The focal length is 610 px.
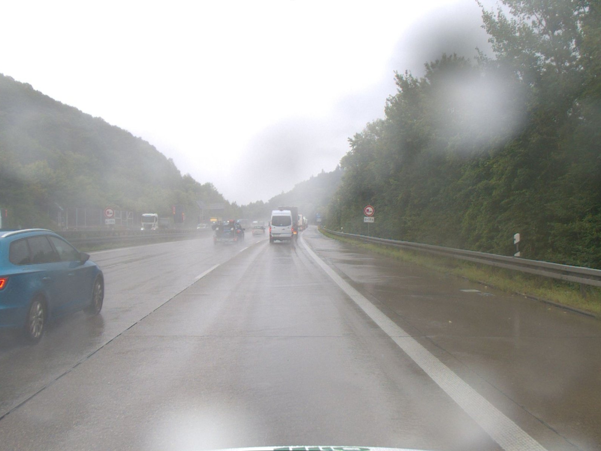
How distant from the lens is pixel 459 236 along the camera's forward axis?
3231 cm

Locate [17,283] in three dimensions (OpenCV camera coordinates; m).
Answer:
(-3.28, 0.64, 6.96)

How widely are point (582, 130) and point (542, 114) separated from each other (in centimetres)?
428

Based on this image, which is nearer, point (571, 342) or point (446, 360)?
point (446, 360)

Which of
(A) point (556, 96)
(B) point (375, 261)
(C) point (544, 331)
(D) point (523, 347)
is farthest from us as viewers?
(B) point (375, 261)

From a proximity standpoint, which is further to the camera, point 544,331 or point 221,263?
point 221,263

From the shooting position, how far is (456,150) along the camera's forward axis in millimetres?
31310

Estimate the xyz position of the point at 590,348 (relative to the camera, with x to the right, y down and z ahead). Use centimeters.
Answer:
(360, 146, 759)

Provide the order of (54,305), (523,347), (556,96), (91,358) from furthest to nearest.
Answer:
(556,96), (54,305), (523,347), (91,358)

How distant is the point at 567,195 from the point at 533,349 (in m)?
14.9

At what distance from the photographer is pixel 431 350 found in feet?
24.3

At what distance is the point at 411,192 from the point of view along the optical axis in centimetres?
4428

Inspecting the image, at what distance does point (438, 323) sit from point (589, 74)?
44.4 feet

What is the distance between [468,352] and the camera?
7429mm

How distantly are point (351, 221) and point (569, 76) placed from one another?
1015 inches

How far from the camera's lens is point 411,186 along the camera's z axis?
4563cm

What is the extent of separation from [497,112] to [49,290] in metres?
23.9

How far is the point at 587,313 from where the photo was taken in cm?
1068

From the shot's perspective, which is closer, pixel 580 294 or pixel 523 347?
pixel 523 347

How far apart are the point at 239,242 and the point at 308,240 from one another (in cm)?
530

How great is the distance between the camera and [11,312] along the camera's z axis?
6772 millimetres

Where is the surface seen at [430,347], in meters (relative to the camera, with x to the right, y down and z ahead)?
(1.61, 1.44, 7.53)

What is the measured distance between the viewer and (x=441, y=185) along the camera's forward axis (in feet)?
119
